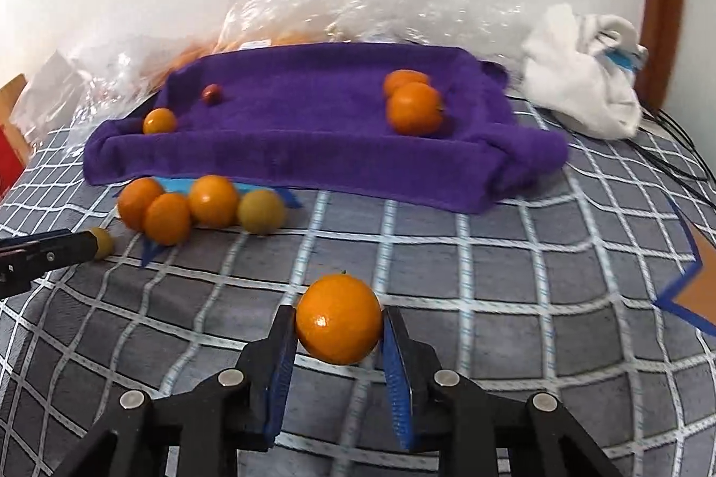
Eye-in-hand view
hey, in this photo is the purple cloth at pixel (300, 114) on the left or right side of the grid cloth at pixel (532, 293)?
left
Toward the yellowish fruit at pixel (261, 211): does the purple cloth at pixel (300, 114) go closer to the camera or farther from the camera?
closer
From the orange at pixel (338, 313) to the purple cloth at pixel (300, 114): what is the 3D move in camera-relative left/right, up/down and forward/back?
left 0.034 meters, then up 0.130 meters, then forward 0.174 meters
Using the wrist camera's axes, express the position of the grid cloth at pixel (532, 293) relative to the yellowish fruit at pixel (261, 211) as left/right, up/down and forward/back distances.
right 0.140 meters, then down 0.042 meters, then back 0.038 meters
